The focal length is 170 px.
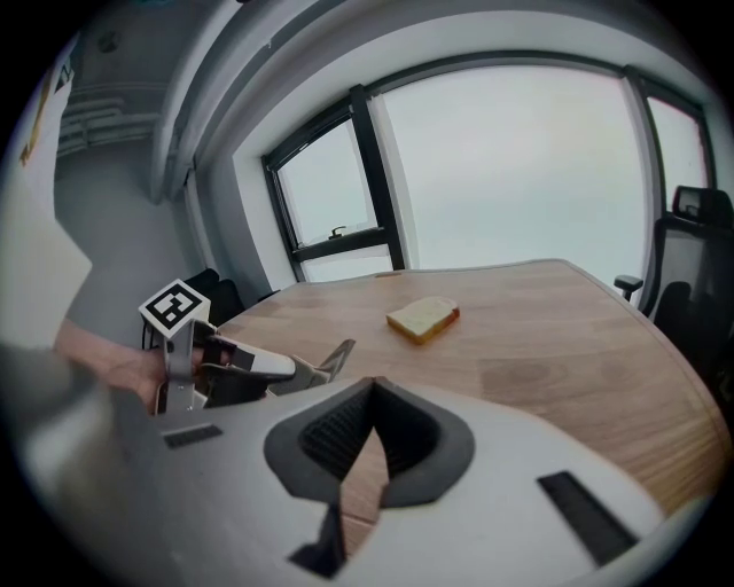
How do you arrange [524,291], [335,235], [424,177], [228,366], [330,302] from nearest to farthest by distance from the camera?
[228,366] → [524,291] → [330,302] → [424,177] → [335,235]

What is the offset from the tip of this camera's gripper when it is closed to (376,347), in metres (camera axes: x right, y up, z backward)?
(0.017, -0.055, -0.209)

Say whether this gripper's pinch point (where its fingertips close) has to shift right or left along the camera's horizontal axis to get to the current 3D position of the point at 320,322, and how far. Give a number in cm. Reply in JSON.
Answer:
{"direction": "left", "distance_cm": 13.6}

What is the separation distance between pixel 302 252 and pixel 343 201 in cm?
54.1

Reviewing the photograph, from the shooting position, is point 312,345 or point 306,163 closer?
point 312,345

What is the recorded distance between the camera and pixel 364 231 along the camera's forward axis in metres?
1.05

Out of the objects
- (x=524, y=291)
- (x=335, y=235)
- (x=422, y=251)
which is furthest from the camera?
(x=335, y=235)

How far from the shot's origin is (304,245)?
1.33 meters

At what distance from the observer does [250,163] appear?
1.00 meters

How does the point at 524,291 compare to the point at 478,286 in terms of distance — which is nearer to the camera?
the point at 524,291

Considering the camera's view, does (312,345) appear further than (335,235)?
No

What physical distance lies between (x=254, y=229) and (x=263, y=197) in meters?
0.28

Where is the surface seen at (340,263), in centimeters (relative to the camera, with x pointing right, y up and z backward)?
(-23.4, 20.3, -125.9)

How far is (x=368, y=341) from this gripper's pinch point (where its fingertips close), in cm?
24.0

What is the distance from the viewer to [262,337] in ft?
1.53

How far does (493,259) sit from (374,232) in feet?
2.30

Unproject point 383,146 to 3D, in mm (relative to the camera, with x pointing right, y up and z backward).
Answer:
(65, 782, -777)

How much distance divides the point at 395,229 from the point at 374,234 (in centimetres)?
15.6

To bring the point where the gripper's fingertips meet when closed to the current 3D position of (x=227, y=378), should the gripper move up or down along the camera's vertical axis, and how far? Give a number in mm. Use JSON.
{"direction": "down", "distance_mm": 40}

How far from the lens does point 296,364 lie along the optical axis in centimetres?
19.5

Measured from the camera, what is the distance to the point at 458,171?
72.6 cm

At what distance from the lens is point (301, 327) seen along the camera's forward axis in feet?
1.55

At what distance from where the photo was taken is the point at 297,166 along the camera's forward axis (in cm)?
106.8

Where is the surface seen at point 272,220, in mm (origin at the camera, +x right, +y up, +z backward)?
(-787, 554, -1209)

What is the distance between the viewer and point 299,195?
1.17 meters

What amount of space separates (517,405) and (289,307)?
720mm

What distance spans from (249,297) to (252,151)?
1250mm
